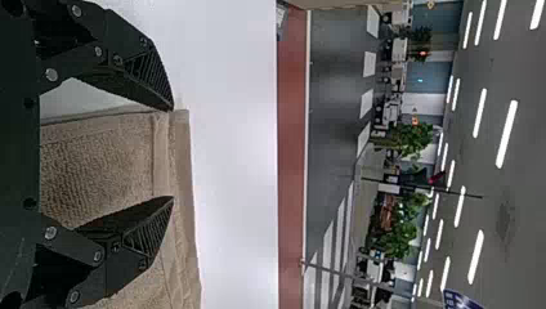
Now find how far the point at 414,195 is from the point at 175,77.
[A] 3.03 metres [B] 14.45 metres [C] 8.59 metres [D] 5.10 metres
-> [B] 14.45 metres
camera to the point at 442,30 distance pls
[A] 5.78 metres [B] 25.72 metres [C] 12.20 metres
-> [C] 12.20 metres
Let me know the depth of the point at 263,74.
[A] 0.12 metres [B] 0.21 metres [C] 0.36 metres [D] 0.63 metres
-> [C] 0.36 metres
What's the length of the vector from the point at 263,74 to the point at 442,30?
[A] 14.98 metres [B] 70.26 metres [C] 32.44 metres
-> [A] 14.98 metres
